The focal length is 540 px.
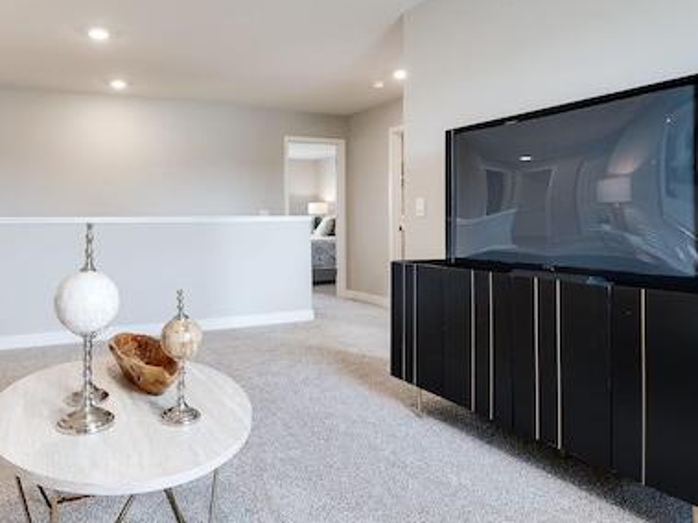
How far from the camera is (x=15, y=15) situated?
319 cm

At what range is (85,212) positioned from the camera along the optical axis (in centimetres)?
534

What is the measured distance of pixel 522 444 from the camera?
2570mm

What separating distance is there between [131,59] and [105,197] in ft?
5.68

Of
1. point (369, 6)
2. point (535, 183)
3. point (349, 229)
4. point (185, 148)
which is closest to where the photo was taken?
point (535, 183)

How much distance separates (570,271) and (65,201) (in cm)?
480

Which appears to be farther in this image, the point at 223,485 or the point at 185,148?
the point at 185,148

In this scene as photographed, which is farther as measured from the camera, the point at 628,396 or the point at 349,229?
the point at 349,229

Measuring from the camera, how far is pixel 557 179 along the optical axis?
2.30 meters

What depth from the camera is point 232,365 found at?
12.0 feet

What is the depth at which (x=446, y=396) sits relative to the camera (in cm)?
268

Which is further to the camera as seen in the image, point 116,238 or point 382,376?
point 116,238

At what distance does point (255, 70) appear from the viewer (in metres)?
4.70

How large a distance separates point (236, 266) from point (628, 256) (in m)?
3.56

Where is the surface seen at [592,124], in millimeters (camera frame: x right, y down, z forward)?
(905, -525, 2174)

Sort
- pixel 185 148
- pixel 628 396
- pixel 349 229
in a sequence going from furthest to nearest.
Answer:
1. pixel 349 229
2. pixel 185 148
3. pixel 628 396

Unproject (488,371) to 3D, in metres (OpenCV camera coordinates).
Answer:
(0.59, 0.47, 2.47)

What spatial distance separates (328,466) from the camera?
2225 millimetres

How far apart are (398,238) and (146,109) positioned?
312 centimetres

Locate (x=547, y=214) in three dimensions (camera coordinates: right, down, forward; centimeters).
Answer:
(80, -20, 236)

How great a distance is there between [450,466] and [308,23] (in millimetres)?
2858

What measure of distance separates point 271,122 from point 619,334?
5.07 m

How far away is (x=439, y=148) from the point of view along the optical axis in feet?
10.5
